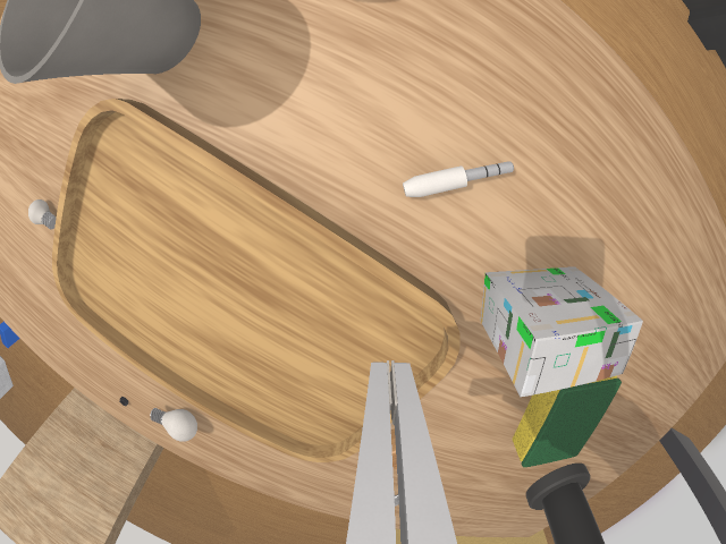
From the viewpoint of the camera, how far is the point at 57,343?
23.7cm

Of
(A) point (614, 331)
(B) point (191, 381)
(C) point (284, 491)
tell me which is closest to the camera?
(A) point (614, 331)

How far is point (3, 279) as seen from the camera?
20.9 centimetres

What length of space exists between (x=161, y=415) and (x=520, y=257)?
0.326m

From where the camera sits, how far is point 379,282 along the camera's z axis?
0.192 metres

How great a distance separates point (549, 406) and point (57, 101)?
45.7 cm

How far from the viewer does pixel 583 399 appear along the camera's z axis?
0.189 metres

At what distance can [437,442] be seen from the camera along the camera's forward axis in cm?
25.6

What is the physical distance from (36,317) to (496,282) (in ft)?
1.497

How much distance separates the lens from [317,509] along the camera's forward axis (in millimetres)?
319

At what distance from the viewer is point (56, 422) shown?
2.389 ft

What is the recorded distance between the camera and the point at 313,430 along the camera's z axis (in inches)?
9.75

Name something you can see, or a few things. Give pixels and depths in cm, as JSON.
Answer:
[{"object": "cup", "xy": [106, 48], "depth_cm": 7.9}, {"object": "bulb", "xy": [176, 423], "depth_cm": 22.8}, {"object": "tray", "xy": [234, 286], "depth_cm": 19.6}, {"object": "sponge", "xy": [562, 422], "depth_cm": 19.8}, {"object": "plug", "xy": [452, 179], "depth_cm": 15.8}, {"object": "box", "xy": [556, 328], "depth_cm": 12.7}]

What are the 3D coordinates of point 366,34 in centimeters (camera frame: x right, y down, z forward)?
(0.2, -12.8, 13.9)

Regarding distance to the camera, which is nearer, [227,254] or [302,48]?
[302,48]

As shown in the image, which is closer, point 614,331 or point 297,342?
point 614,331

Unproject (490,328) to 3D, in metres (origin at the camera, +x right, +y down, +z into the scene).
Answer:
(0.078, 0.034, 0.183)

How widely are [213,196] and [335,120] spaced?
84mm
